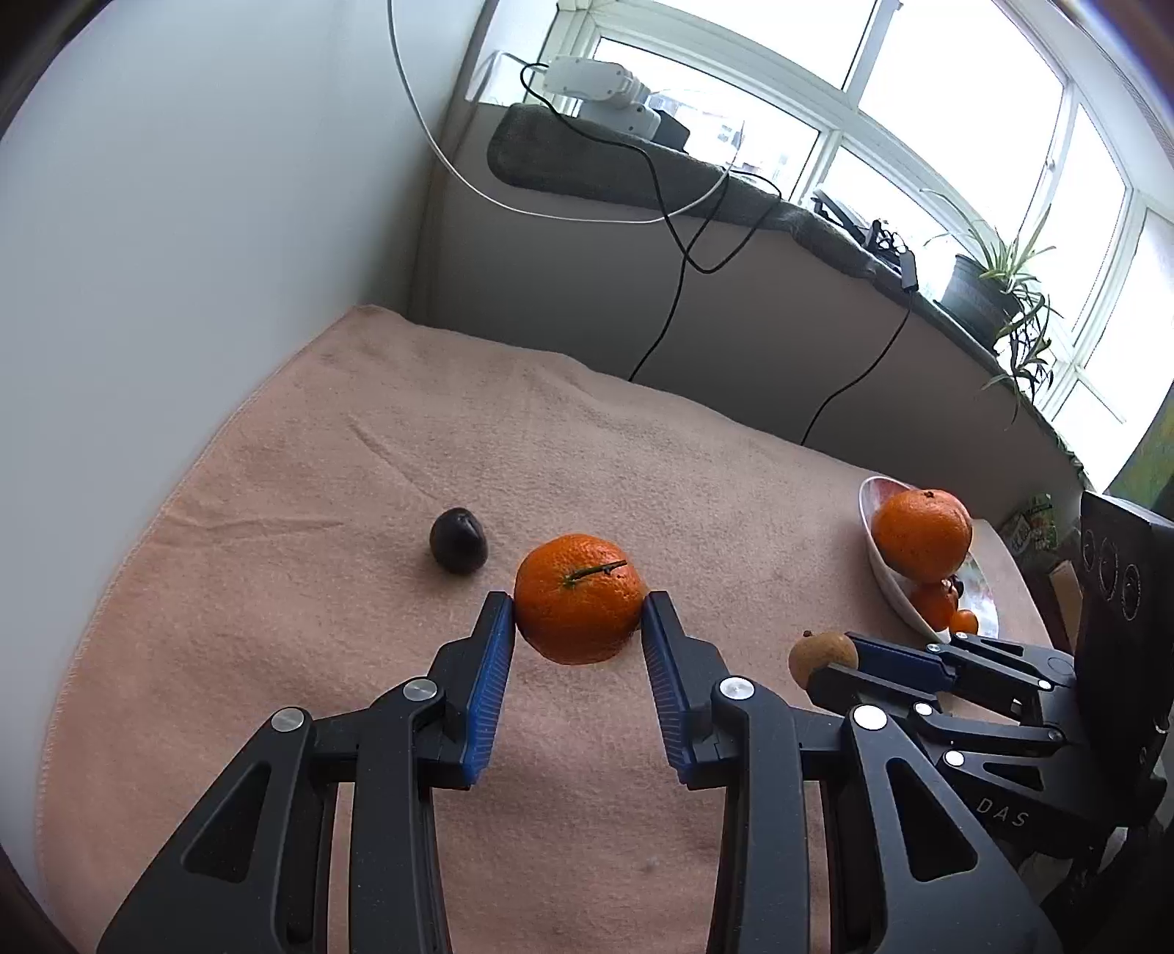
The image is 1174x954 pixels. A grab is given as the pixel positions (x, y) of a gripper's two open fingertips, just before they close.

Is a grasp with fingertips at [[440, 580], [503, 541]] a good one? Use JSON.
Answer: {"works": false, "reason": "slips"}

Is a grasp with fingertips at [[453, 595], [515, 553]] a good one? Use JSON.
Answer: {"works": false, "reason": "slips"}

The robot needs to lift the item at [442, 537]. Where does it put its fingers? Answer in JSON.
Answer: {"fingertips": [[404, 535], [511, 556]]}

